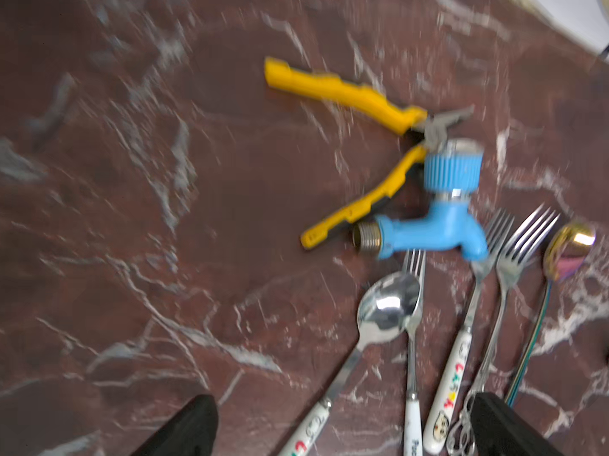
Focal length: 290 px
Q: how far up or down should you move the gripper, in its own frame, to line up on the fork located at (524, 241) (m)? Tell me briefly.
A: It's 0.027 m down in the gripper's frame.
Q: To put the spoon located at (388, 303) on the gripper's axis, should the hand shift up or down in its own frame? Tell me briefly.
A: Shift down.
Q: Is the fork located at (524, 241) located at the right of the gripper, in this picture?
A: Yes
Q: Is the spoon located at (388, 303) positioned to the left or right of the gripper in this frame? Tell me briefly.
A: Right, that's it.
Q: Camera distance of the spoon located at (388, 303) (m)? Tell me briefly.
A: 0.197 m or so.
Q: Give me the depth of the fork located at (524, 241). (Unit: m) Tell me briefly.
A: It's roughly 0.257 m from the lens.
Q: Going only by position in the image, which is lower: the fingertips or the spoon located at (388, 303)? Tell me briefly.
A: In the image, the fingertips appear lower than the spoon located at (388, 303).
